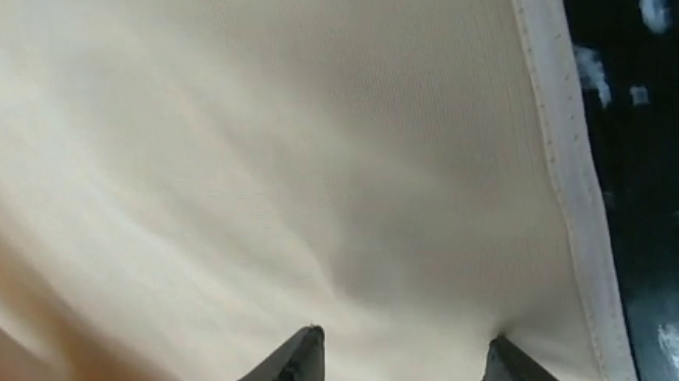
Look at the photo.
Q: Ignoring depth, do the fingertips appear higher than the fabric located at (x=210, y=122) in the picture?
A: no
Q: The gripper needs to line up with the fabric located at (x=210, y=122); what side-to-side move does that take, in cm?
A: left 4.4 cm
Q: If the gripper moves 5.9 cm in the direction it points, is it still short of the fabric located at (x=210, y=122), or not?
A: no
